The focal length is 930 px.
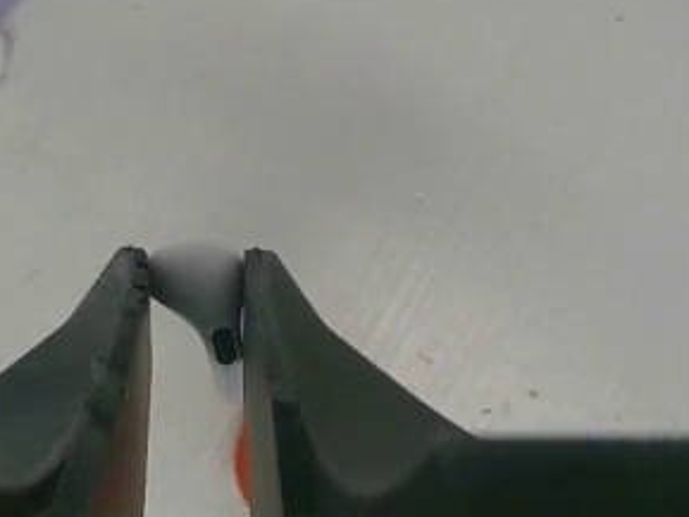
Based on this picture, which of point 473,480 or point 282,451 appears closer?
point 473,480

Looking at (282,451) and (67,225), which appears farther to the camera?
(67,225)

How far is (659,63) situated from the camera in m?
0.332

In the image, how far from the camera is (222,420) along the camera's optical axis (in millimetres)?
323

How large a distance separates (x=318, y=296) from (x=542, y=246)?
0.078 m

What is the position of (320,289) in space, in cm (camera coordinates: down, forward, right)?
(1.0, 32.4, -0.9)

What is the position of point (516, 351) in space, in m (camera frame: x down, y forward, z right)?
(0.031, 0.332, 0.057)

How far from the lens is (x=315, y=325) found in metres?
0.111

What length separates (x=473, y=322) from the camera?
0.330 metres

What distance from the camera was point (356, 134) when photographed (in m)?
0.323

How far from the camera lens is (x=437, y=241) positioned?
0.327 m

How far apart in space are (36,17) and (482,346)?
0.192 meters

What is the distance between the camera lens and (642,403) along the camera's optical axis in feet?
1.106

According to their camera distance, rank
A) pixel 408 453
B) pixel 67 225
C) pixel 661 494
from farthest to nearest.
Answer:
pixel 67 225, pixel 408 453, pixel 661 494

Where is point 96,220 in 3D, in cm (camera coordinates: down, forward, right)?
(-1.3, 31.5, -8.6)

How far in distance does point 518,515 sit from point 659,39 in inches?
12.81

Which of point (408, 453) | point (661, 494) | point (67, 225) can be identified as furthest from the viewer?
point (67, 225)

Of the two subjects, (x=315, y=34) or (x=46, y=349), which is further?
(x=315, y=34)

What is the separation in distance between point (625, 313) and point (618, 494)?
311 millimetres

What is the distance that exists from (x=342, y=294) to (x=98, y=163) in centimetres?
9.6

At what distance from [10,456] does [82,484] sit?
0.012m

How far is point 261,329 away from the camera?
11.1cm

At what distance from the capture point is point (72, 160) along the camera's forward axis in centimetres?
31.3
